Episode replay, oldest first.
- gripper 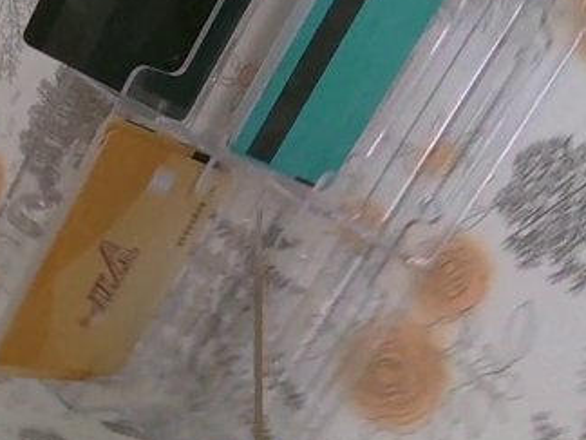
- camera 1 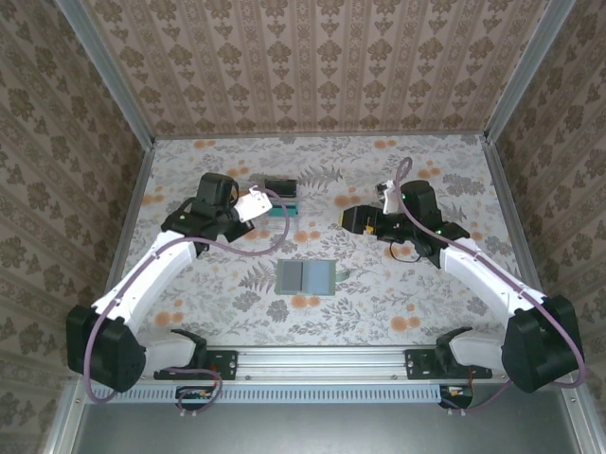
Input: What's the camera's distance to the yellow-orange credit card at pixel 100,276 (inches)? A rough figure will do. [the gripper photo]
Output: roughly 9 inches
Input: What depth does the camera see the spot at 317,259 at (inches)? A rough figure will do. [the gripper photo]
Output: roughly 11 inches
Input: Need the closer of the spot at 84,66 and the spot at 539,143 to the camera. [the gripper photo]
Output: the spot at 84,66
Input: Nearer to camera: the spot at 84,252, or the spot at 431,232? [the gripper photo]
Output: the spot at 84,252
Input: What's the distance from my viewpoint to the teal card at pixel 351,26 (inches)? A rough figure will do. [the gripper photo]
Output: roughly 9 inches
